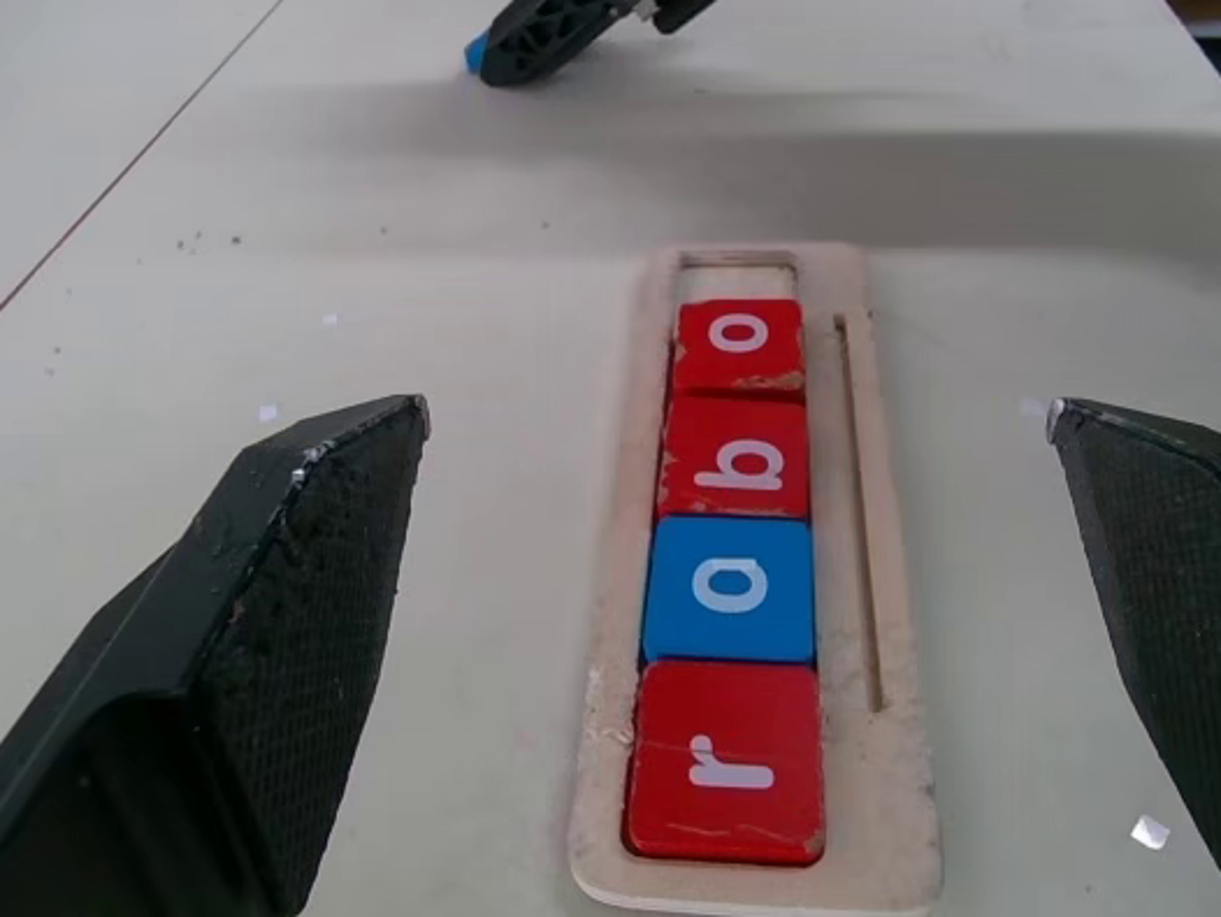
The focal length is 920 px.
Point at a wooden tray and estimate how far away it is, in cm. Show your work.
Location: (611, 567)
Edges: (597, 580), (906, 580)
Apparent size = 906 − 597 = 309 px
Physical size ≈ 6.2 cm
Distance = focal length × physical size ÷ apparent size = 920 × 6.2 ÷ 309 = 18.5 cm
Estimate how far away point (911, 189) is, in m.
0.285
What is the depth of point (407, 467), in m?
0.098
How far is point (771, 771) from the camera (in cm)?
15.1
